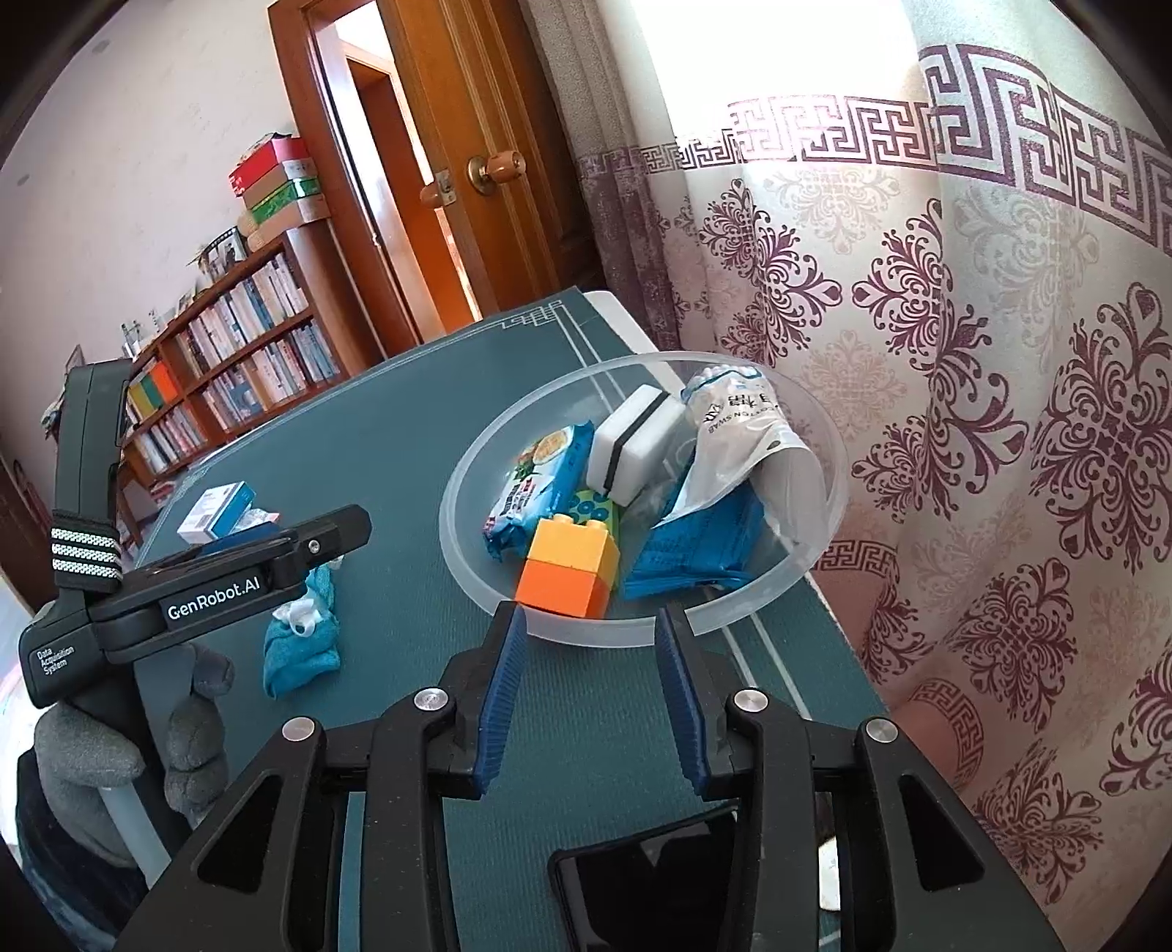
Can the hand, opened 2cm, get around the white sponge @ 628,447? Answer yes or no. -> no
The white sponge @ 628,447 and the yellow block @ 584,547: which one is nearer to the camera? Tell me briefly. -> Closer: the yellow block
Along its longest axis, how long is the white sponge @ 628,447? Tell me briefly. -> close to 6cm
